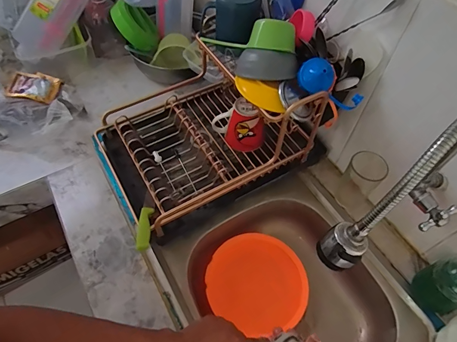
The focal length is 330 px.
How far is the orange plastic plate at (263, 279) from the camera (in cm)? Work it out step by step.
Edge pixels: (256, 232), (256, 337)
True span ~ 22.1 cm
Span in the image = 337 - 232 = 105 px
Depth = focal length * true span / span in the image = 330 * 22.1 / 105 = 69.5 cm
